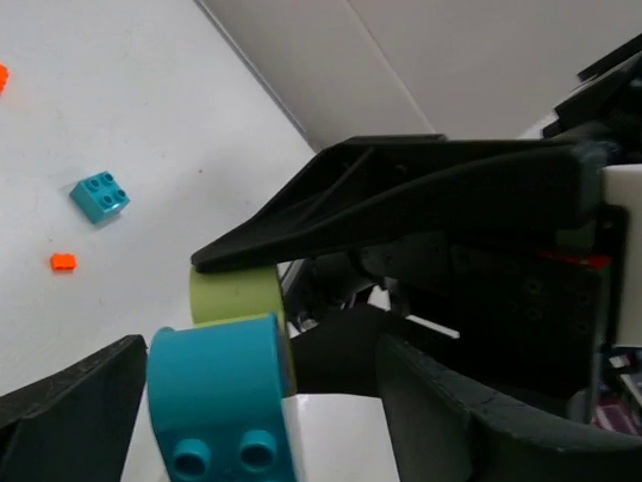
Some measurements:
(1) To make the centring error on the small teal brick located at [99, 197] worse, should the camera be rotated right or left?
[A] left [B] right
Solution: [B]
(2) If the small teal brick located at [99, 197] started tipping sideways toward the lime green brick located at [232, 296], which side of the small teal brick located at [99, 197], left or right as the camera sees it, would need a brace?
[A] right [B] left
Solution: [A]
